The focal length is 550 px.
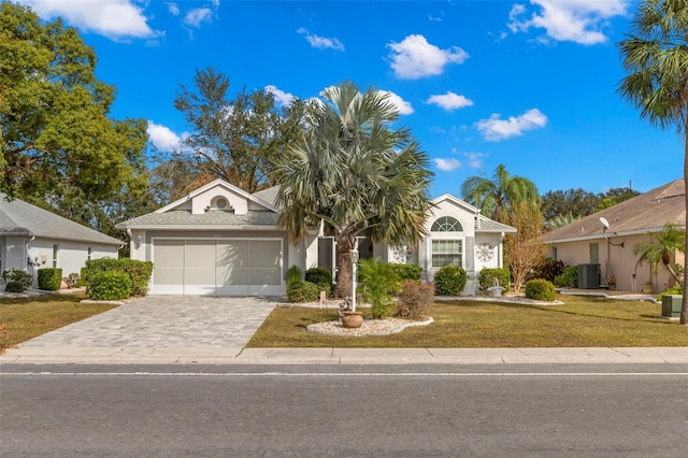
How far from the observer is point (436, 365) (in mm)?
9828

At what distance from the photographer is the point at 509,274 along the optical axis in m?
24.0

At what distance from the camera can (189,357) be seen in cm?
1049

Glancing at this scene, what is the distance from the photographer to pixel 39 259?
1088 inches

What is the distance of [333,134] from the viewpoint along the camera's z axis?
19453 millimetres

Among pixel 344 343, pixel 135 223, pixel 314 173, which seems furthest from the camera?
pixel 135 223

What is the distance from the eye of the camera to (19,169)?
18609 millimetres

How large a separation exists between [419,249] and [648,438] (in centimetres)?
1811

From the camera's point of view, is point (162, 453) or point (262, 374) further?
point (262, 374)

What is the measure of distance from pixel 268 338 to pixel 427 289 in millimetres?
5009

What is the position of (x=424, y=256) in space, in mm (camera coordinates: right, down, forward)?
(3432, 1175, 23609)

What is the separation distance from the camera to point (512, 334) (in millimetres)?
12844

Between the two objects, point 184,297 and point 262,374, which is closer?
point 262,374

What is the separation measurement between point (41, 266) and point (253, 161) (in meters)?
18.3

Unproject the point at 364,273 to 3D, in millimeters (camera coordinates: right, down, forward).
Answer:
(543, 1155, 14258)

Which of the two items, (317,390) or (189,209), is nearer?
(317,390)

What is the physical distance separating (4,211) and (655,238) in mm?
30130

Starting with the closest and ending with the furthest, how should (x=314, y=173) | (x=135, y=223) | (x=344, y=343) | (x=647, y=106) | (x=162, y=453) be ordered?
1. (x=162, y=453)
2. (x=344, y=343)
3. (x=647, y=106)
4. (x=314, y=173)
5. (x=135, y=223)

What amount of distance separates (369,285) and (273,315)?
12.3 feet

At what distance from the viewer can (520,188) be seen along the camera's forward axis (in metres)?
35.2

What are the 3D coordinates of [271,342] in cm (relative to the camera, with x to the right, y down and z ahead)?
(-157, 246, 1193)

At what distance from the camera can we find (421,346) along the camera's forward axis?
37.5ft

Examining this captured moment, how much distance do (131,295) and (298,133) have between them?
23180mm
